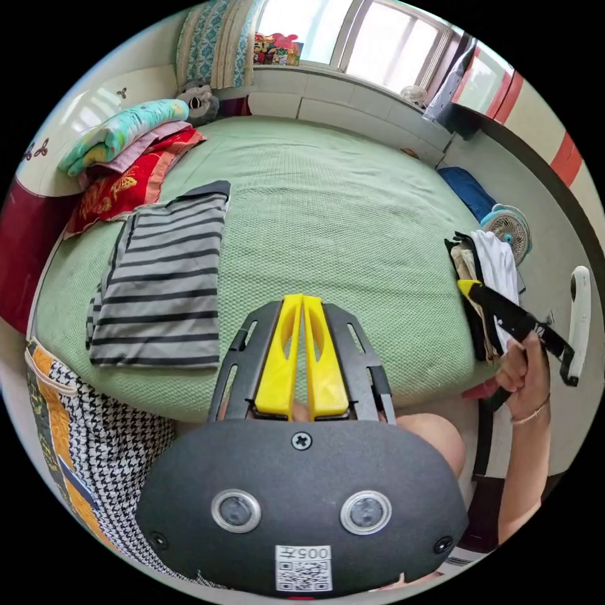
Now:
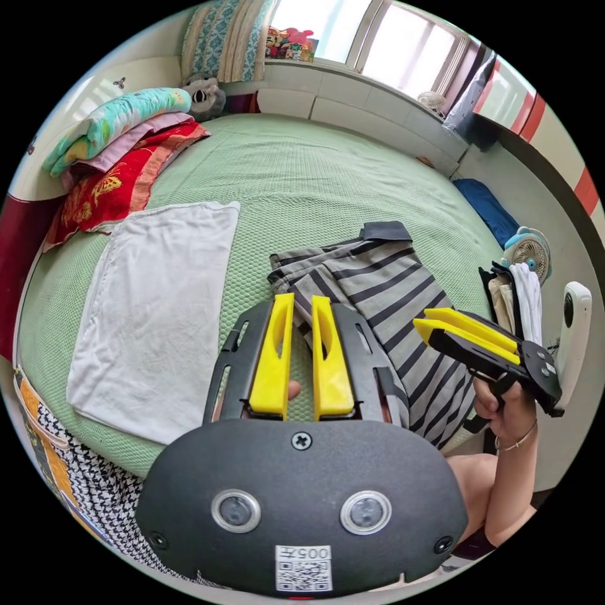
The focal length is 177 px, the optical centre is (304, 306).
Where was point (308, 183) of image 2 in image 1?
[284, 177]
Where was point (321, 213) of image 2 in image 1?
[291, 199]
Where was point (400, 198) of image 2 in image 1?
[368, 184]
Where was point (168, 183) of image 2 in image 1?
[174, 181]
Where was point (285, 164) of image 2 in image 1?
[268, 162]
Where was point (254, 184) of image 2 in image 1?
[242, 181]
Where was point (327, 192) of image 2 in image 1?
[299, 183]
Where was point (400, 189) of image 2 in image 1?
[371, 177]
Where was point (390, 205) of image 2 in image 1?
[355, 190]
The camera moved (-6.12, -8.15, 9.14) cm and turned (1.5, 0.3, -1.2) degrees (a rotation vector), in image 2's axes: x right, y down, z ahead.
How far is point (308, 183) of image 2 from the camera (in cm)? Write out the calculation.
Match in image 1: (284, 177)
Lens distortion: too large to triangulate
Depth by eye ≈ 35.3 cm
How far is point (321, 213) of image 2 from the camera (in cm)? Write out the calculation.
Match in image 1: (291, 199)
Lens distortion: too large to triangulate
Depth by eye ≈ 31.1 cm
